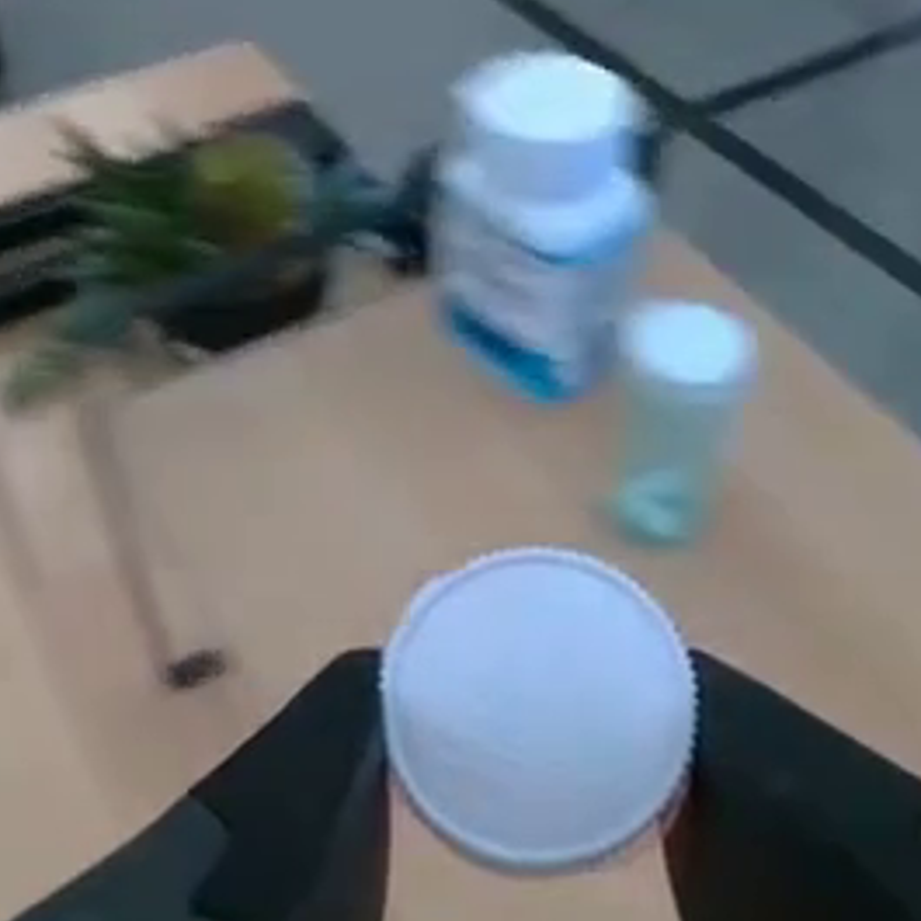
[request] Which would hide a smaller part of the camera image when carried close to the lens, the small white-capped bottle at (543, 196) or the white cap at (536, 679)?
1: the white cap
2: the small white-capped bottle
[reply] 1
[request] A laser rangefinder at the camera fires one pulse that strikes both the white cap at (536, 679) and the small white-capped bottle at (543, 196). Does the reflection off the white cap at (536, 679) come back later?
1: no
2: yes
[reply] 1
